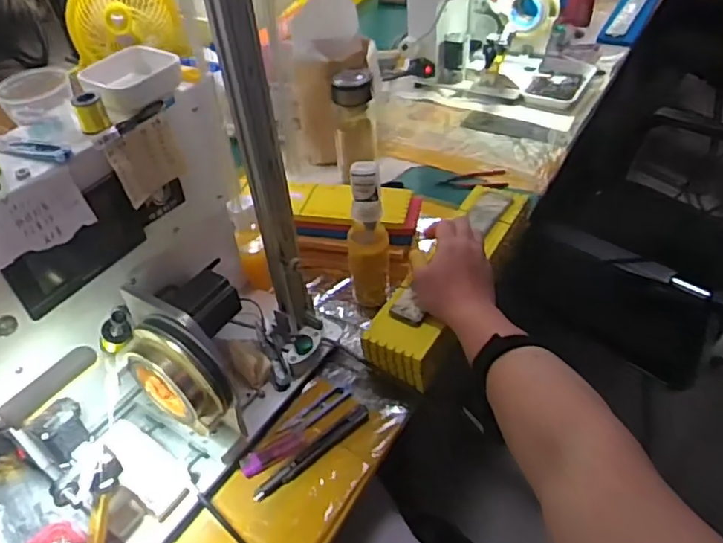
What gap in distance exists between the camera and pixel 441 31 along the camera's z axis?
1277mm

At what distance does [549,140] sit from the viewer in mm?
1190

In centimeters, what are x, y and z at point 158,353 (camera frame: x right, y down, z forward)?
(-19.0, 7.7, 54.5)

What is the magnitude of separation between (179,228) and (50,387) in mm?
263

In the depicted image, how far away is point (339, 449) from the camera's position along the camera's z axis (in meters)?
0.671

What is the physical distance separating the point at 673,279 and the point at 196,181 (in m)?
0.779

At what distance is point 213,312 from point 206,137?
0.674 ft

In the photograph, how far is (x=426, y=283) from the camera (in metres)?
0.714

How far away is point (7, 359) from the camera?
575mm

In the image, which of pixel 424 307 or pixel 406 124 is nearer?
pixel 424 307

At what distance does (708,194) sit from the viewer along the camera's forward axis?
2.479 m

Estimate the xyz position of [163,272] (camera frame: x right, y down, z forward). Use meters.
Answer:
(-0.242, 0.001, 0.709)

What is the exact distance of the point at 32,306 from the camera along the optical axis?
52.7 centimetres

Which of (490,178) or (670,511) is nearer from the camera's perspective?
(670,511)

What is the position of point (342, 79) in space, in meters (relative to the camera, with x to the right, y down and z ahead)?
(-0.032, -0.325, 1.007)

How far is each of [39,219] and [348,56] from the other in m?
0.702

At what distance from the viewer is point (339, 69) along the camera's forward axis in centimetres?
101.7

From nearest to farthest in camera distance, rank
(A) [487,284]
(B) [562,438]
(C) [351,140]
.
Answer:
(B) [562,438] → (A) [487,284] → (C) [351,140]

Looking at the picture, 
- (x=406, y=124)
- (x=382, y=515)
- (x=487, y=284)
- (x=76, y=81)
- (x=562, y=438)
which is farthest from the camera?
(x=406, y=124)

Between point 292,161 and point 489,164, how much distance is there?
1.218ft

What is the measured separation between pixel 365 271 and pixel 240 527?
13.97 inches

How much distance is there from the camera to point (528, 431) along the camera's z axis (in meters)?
0.513

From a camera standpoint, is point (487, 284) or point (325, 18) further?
point (325, 18)
